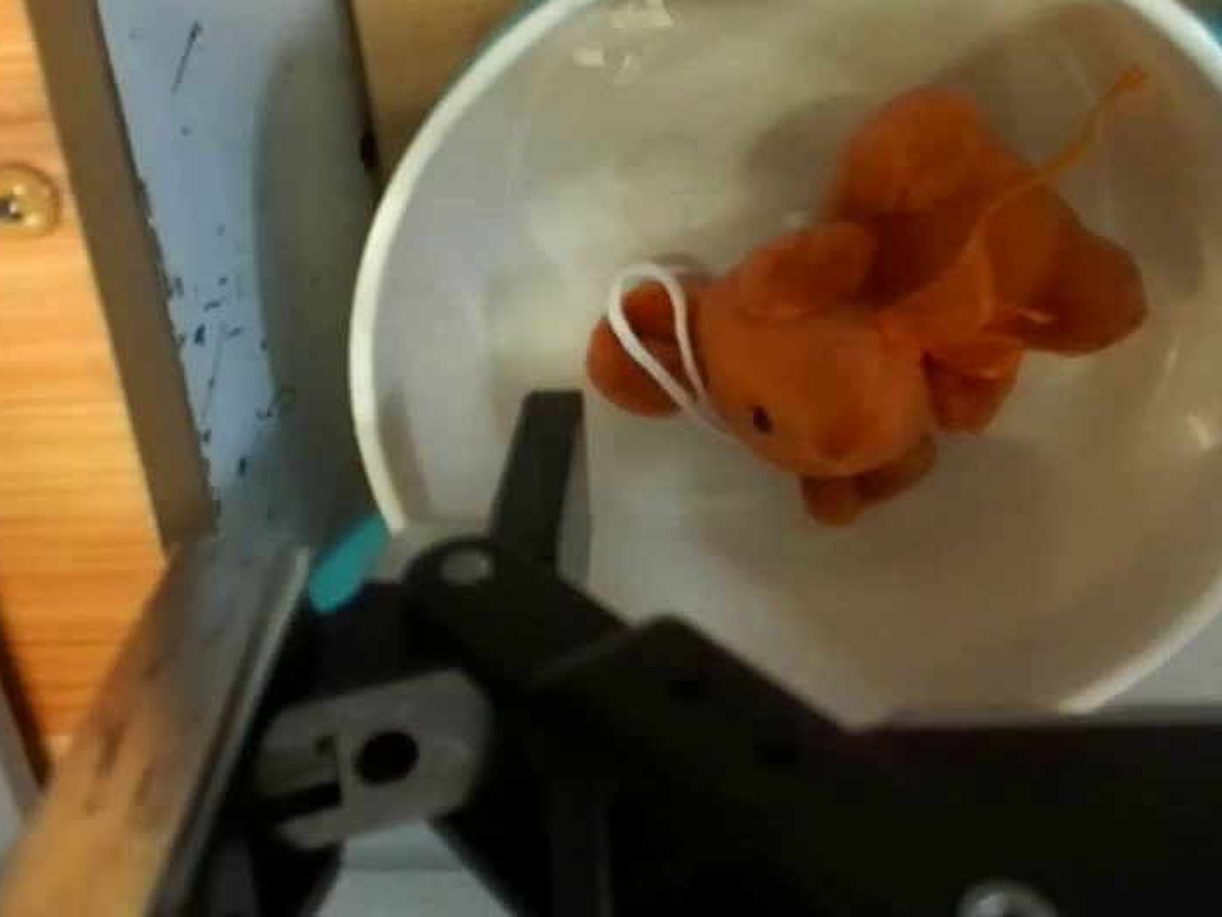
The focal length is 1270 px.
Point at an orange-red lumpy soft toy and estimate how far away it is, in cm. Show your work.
Pixel: (868, 329)
Opposite edges: (835, 176), (997, 409)
Span in pixels = √((997 - 835)² + (409 - 176)²) = 284 px
Actual span ≈ 4.4 cm
Depth = focal length × actual span / span in pixels = 1270 × 4.4 / 284 = 19.7 cm
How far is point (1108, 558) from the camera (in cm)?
19.1
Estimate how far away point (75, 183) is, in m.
0.133
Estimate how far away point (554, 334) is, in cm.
20.8
